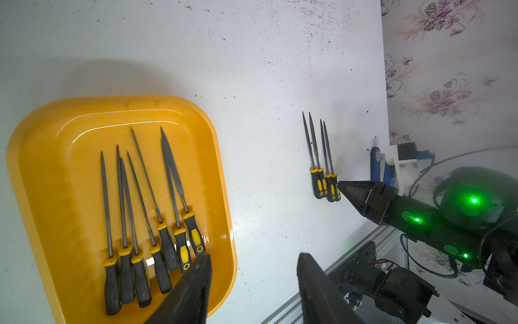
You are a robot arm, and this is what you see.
### right of the claw: the blade at (303, 111)? (Y/N)
Y.

### tcp to the blade at (303, 111) along the approach axis, how far
Report lengths in metres. A rough figure will do.
Close to 0.31m.

